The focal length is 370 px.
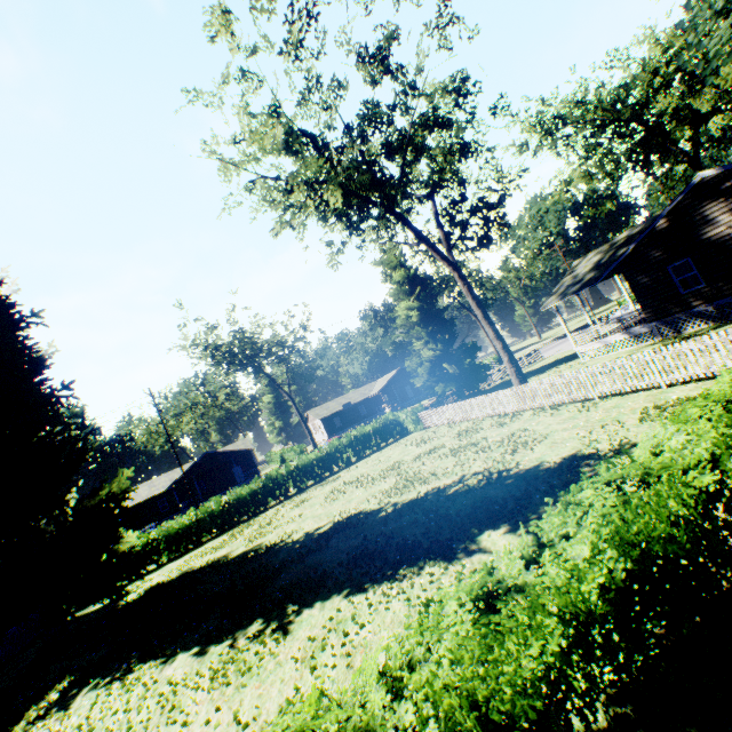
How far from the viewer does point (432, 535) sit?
9266 mm

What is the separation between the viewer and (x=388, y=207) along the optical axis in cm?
2066

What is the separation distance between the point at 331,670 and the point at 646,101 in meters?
48.8

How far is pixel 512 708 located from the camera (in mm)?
2545

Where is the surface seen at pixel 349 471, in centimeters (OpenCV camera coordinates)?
(-113, 718, 2483)

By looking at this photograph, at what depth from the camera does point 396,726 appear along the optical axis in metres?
3.15

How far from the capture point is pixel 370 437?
2908 cm

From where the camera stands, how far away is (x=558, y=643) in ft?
9.28

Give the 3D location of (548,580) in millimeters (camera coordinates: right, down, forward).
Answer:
(1611, 1894, 3232)

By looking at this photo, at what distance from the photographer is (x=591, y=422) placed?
1226 centimetres

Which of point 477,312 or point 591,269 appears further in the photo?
point 591,269

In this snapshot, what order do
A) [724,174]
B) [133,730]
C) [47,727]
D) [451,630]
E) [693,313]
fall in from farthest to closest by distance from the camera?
[693,313]
[724,174]
[47,727]
[133,730]
[451,630]

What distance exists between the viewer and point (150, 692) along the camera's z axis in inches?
320

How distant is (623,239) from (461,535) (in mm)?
23989

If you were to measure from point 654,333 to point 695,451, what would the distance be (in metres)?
20.6

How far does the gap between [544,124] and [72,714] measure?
50.4 meters

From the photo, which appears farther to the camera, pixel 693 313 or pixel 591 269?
pixel 591 269

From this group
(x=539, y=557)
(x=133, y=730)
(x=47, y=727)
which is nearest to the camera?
(x=539, y=557)

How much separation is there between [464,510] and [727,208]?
59.9ft

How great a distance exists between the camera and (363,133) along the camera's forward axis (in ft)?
49.9

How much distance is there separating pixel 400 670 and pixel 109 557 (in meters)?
20.6

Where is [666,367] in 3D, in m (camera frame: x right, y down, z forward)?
(9.79, 0.06, 11.93)

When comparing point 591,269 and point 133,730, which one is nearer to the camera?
point 133,730
